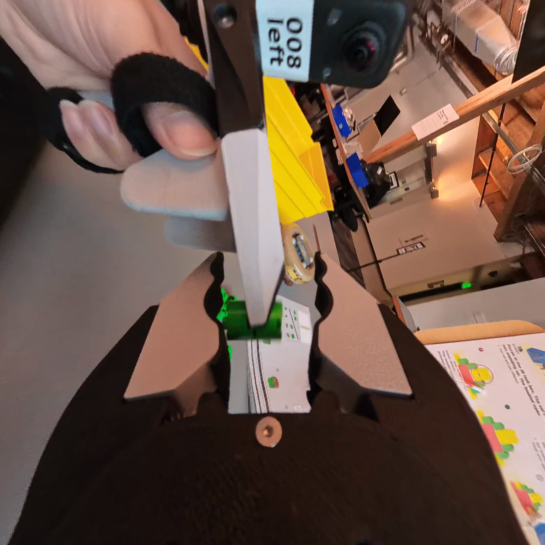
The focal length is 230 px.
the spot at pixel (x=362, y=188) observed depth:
2.589 meters
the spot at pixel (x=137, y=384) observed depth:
0.064 meters
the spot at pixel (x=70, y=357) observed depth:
0.137 meters
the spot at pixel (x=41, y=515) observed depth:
0.042 meters
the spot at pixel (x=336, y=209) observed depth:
2.438 meters
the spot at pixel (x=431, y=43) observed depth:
4.830 meters
